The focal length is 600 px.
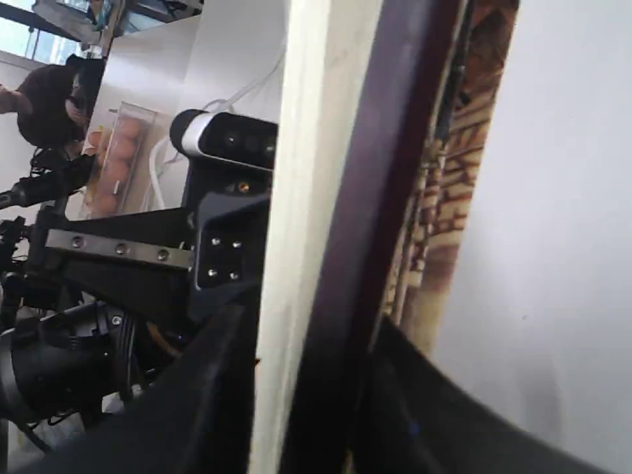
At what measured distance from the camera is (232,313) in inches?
4.33

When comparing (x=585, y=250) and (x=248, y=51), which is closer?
(x=585, y=250)

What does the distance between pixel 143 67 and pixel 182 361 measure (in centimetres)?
152.7

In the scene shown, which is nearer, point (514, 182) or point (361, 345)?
point (361, 345)

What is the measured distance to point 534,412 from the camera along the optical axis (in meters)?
0.284

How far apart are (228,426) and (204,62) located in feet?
3.020

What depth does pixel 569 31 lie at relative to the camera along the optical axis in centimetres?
30.8

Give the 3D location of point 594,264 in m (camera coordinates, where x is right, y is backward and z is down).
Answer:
(0.122, -0.270, 0.012)

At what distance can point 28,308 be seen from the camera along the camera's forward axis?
1.842 meters

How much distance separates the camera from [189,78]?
1.008 meters

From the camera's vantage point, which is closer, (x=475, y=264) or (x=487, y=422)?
(x=487, y=422)

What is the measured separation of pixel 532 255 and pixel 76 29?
9.390 feet

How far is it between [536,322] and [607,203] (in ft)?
0.212

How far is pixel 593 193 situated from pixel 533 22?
11.4cm

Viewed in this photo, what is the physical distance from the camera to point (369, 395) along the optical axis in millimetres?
93

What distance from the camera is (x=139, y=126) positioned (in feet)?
4.399

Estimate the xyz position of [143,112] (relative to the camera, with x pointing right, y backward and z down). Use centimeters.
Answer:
(-39.5, -134.3, -28.6)

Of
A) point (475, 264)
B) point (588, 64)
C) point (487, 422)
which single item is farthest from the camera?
point (475, 264)

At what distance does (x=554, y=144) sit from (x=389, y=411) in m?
0.255

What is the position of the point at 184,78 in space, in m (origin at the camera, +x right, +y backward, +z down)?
(-0.242, -1.072, -0.291)

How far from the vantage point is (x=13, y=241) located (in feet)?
6.338

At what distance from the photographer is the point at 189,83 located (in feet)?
3.288

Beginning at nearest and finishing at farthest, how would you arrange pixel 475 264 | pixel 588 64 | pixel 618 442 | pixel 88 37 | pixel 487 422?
pixel 487 422 < pixel 618 442 < pixel 588 64 < pixel 475 264 < pixel 88 37
